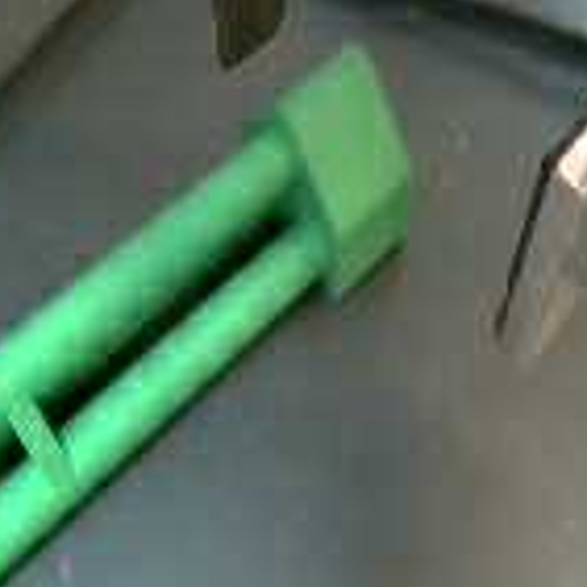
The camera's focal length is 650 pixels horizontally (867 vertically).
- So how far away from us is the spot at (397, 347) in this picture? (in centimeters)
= 16.5
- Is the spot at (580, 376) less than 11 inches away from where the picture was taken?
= Yes.
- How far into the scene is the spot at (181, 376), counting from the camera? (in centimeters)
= 15.0
